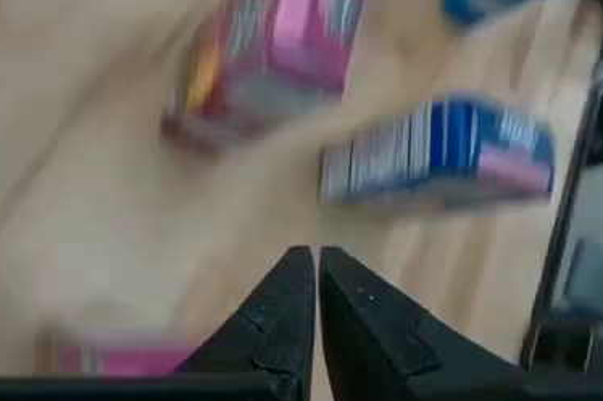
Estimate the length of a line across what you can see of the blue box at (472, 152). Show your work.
Real size ≈ 13.3 cm
Opposite edges: (324, 152), (553, 152)
Size in the image = 553 - 324 = 229 px
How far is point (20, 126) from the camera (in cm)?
26.3
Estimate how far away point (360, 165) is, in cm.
31.4
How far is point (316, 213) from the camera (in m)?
0.346
